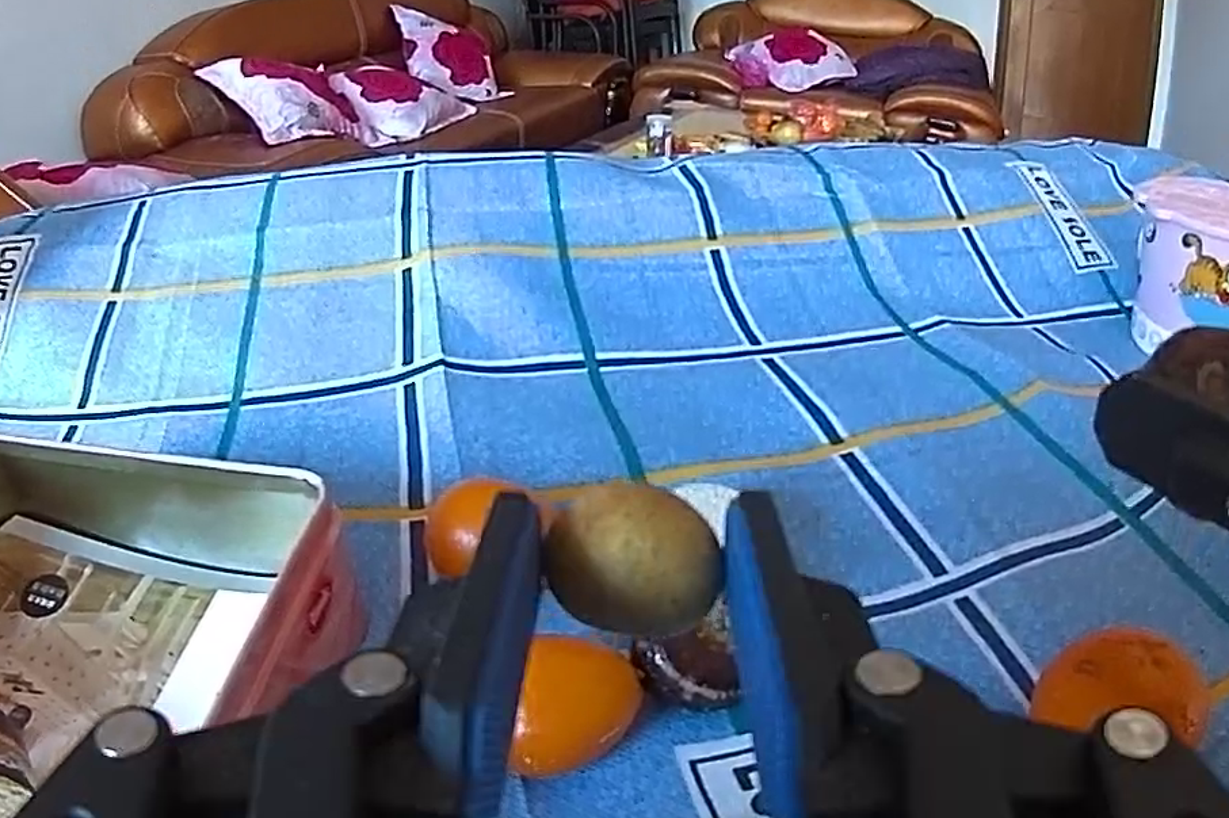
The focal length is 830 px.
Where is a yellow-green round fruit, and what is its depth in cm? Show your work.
Location: (628, 557)
Endpoints: (632, 482), (632, 635)
Apparent size = 635 - 482 = 153 px
Actual size: about 2.3 cm
Distance = focal length * actual size / apparent size = 830 * 2.3 / 153 = 12.5 cm
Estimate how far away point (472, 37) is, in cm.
319.1
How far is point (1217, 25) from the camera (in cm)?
298.4
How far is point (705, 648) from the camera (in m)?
0.190
